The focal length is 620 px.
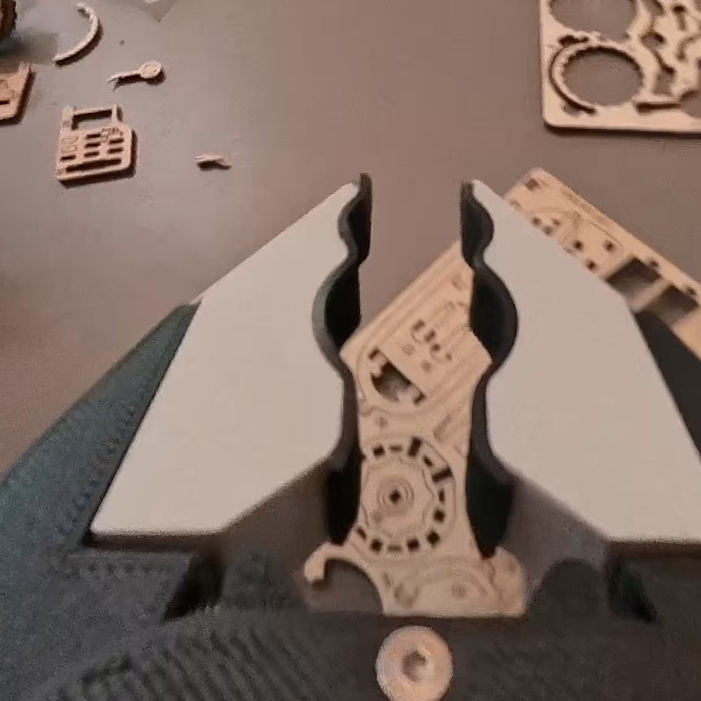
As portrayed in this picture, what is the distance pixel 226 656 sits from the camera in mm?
57

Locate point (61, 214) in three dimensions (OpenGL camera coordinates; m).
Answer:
(-0.106, 0.053, -0.239)

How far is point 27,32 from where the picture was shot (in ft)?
0.899

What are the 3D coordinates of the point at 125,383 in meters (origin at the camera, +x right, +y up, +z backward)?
(-0.029, -0.003, -0.087)

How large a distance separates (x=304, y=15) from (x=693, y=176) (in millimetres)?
179

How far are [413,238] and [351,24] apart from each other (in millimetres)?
113

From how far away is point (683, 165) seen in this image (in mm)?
212

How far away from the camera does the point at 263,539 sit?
2.81 inches

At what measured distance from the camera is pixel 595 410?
7.7cm

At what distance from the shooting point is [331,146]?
0.234 meters

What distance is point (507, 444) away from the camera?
2.93 inches

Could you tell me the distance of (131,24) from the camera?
26.9 cm

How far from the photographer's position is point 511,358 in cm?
8.4

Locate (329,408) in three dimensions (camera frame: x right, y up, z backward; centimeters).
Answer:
(-0.2, -0.7, -8.0)
